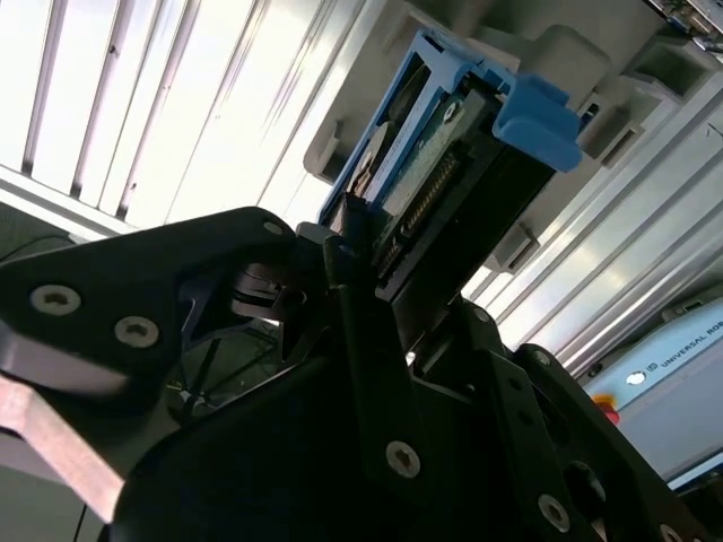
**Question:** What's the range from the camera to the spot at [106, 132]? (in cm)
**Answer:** 35.7 cm.

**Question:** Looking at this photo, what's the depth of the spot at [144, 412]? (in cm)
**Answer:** 6.7 cm.

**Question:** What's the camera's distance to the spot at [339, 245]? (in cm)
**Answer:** 11.9 cm.

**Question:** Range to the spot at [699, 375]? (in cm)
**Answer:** 44.2 cm.

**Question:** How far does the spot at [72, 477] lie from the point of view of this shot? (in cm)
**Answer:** 6.2 cm.

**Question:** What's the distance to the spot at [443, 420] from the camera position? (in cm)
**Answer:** 8.5 cm.

